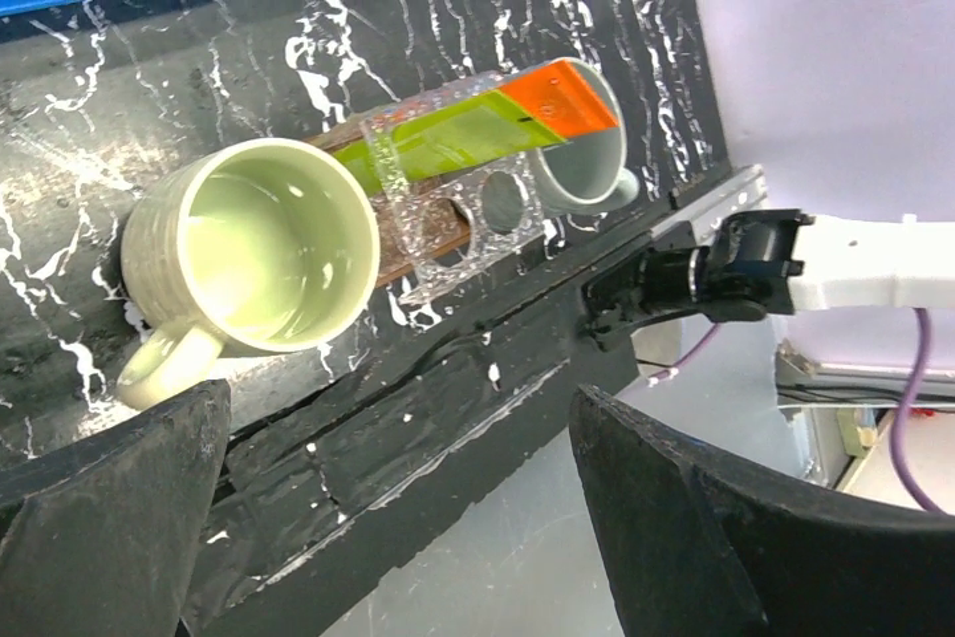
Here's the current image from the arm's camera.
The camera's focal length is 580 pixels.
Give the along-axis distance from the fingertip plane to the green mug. 14.7 cm.
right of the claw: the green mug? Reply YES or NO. NO.
